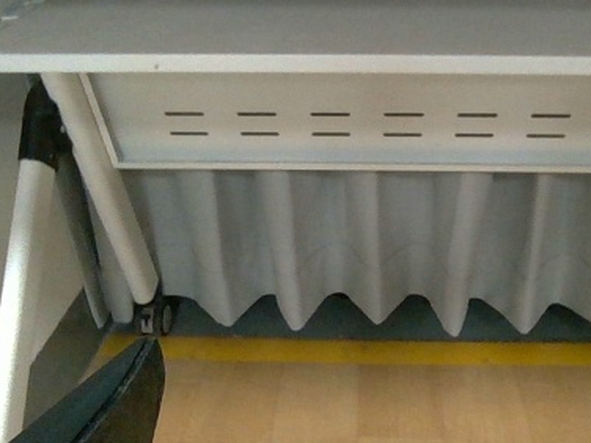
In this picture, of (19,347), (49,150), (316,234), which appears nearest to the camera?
(19,347)

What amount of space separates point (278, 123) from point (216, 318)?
0.343 m

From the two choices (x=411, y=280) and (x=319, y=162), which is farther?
(x=411, y=280)

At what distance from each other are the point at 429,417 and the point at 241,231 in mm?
377

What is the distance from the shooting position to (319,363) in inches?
35.20

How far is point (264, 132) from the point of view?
2.657ft

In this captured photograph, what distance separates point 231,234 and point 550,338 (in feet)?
1.650

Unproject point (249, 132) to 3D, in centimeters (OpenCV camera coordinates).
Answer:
(-5.8, -11.4, 81.0)

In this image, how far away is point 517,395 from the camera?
32.50 inches

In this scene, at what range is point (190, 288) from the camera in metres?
0.999

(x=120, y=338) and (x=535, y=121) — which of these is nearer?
(x=535, y=121)

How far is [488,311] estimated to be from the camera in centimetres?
97.4

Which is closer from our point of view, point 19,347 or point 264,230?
point 19,347

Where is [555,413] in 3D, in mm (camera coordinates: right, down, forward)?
(340, 252, 796)

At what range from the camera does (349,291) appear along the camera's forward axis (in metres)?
0.963

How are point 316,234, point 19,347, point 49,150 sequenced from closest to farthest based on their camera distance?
1. point 19,347
2. point 49,150
3. point 316,234

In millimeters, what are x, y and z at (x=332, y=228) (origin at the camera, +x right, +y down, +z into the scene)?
(56, 10, 934)

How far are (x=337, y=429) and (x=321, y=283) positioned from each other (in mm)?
247

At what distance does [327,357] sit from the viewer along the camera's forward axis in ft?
2.961

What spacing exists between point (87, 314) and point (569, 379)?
27.82 inches

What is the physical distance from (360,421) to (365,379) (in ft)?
0.237

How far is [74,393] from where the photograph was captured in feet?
0.287

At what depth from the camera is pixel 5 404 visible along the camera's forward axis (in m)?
0.627
